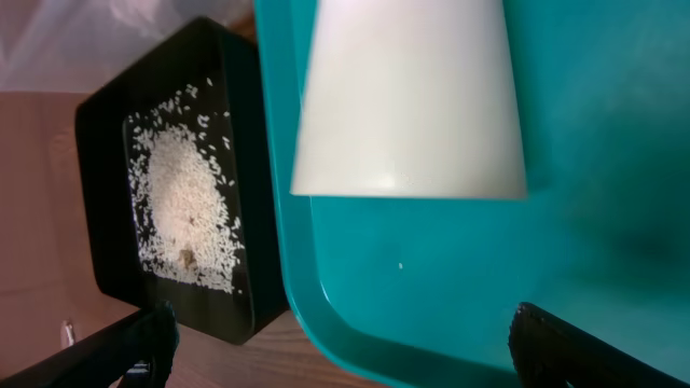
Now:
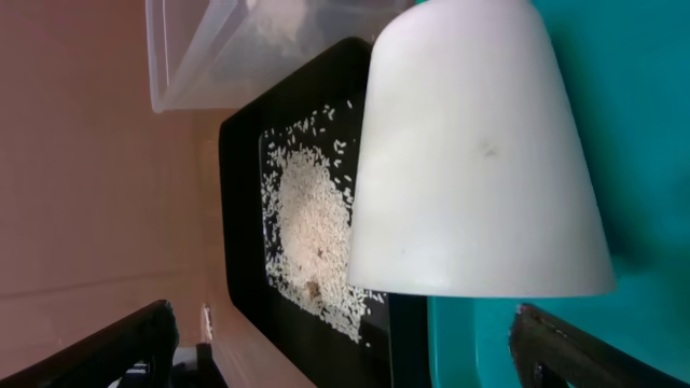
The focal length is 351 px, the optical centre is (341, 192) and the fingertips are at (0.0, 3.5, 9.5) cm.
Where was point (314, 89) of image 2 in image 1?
[176, 70]
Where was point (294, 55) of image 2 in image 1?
[153, 36]
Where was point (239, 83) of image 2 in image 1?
[99, 67]
